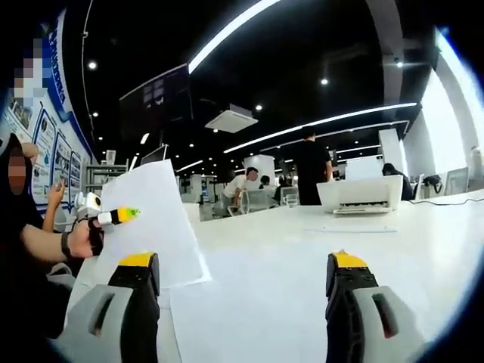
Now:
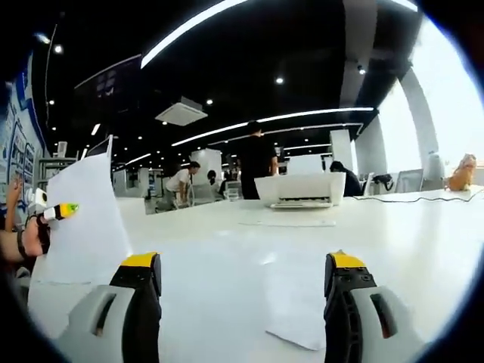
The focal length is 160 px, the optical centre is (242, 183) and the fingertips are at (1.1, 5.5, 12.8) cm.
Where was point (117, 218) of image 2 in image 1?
[185, 224]
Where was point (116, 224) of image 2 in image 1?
[182, 229]
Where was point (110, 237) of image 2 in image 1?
[175, 243]
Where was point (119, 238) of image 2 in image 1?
[185, 244]
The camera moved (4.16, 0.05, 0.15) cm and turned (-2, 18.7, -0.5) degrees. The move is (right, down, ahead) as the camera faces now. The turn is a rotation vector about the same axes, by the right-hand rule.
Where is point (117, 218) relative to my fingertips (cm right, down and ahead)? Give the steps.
Same point in image 1: (185, 224)
Lens distortion: too large to triangulate
Estimated depth ≈ 21.4 cm
Right of the camera ≈ -22.1 cm
Down from the camera ≈ 6.2 cm
From the fingertips = (right, down, depth) − fingertips = (-22.1, 6.2, 21.4) − (1.1, 5.5, 12.8) = (-23.2, 0.7, 8.6) cm
Between the fingers? no
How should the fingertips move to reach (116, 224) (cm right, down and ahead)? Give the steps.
Same point in image 1: (182, 229)
Lens distortion: too large to triangulate
Estimated depth ≈ 20.6 cm
Right of the camera ≈ -21.9 cm
Down from the camera ≈ 7.0 cm
From the fingertips = (right, down, depth) − fingertips = (-21.9, 7.0, 20.6) − (1.1, 5.5, 12.8) = (-23.0, 1.5, 7.8) cm
Between the fingers? no
